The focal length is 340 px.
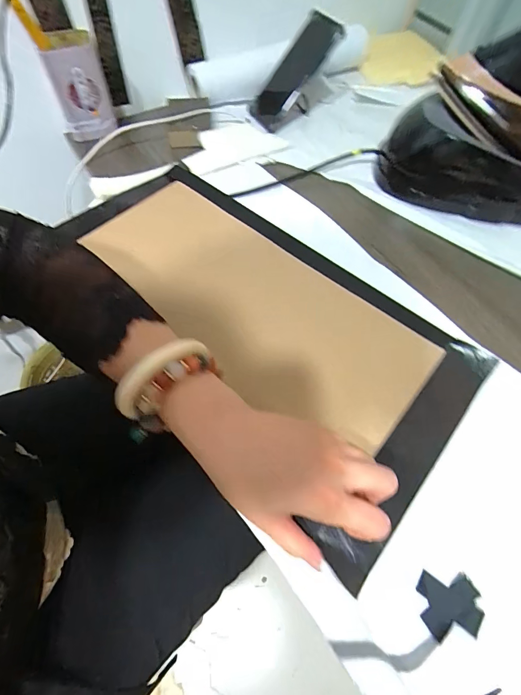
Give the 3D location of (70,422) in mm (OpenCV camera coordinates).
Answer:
(-245, 96, 444)

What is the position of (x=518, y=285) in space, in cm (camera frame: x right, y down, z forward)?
(30.7, -7.4, 41.1)

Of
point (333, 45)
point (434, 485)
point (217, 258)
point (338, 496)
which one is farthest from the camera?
point (333, 45)

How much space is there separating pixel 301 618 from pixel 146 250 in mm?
889

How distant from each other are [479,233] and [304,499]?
0.455 meters

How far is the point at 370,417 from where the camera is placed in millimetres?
316

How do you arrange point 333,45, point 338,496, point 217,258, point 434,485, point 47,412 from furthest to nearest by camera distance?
point 333,45
point 47,412
point 217,258
point 434,485
point 338,496

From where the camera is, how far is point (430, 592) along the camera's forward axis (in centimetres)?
26.2

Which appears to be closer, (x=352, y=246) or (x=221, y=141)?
(x=352, y=246)

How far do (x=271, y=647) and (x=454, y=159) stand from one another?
3.393 ft

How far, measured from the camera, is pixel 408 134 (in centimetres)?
45.7

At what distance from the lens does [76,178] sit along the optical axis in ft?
1.939

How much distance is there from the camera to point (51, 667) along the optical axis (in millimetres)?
308

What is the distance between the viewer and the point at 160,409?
0.781 ft

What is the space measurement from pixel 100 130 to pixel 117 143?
0.090 ft

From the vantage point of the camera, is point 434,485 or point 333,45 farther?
point 333,45

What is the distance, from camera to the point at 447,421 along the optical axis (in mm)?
328

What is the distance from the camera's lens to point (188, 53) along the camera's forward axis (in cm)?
63.3

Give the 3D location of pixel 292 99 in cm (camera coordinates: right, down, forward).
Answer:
(5.0, -39.1, 54.3)

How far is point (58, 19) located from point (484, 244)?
680 millimetres

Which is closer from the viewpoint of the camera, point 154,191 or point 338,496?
point 338,496

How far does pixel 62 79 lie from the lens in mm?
483

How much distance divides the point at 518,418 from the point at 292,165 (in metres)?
0.458
